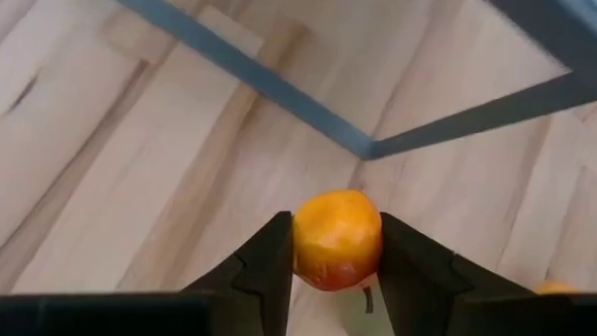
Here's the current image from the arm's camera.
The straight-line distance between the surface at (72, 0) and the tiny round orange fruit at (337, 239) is 20 cm.
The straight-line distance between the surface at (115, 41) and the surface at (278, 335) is 18 cm.
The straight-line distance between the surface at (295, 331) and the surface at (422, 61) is 21 cm.
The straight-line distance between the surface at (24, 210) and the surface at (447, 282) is 20 cm.
